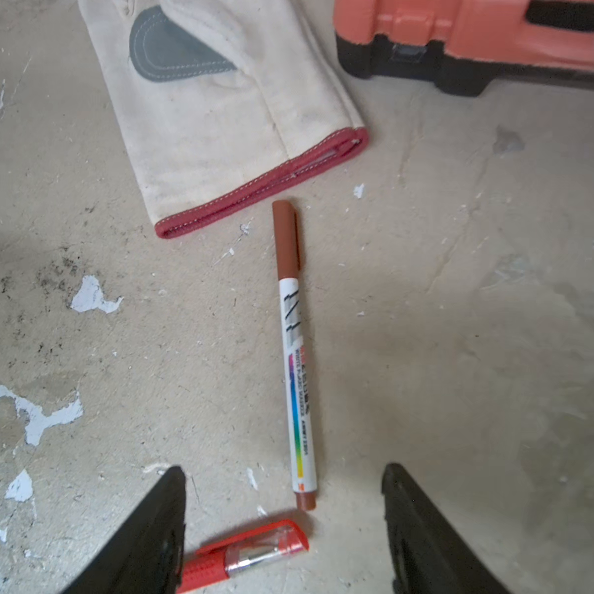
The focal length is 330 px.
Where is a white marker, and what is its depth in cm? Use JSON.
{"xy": [296, 370], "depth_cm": 16.0}
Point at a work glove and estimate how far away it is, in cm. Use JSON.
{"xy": [219, 130], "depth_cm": 19.6}
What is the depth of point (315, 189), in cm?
19.1
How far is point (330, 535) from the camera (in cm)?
14.9
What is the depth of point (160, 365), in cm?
17.7
